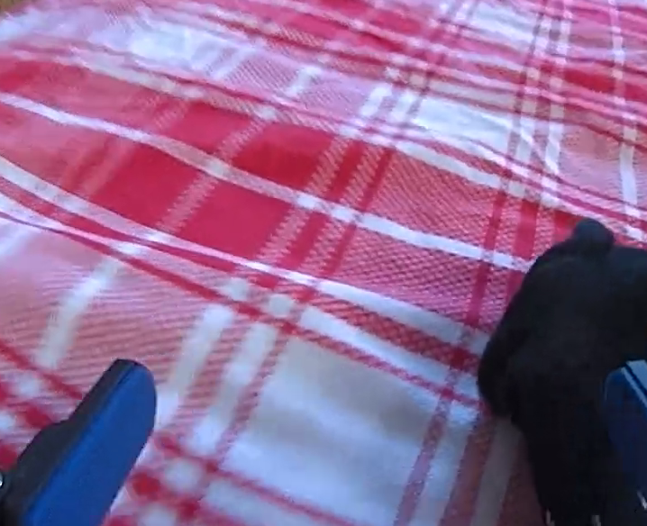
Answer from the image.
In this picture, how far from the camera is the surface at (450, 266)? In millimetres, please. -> That's 167 millimetres.
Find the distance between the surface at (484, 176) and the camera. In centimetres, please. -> The depth is 19.8 centimetres.
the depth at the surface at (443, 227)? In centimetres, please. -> 17.9 centimetres.
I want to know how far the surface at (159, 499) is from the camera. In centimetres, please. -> Somewhere near 11.4 centimetres.
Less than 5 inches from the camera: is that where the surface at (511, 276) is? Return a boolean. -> False
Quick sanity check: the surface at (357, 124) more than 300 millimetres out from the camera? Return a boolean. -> False
